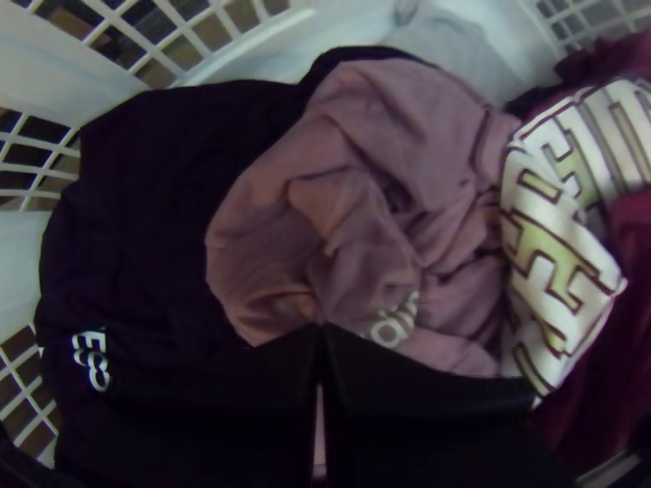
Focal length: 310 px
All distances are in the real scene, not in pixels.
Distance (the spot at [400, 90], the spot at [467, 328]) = 11.9 cm.
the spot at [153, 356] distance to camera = 16.7 cm.
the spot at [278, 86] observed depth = 14.9 cm.
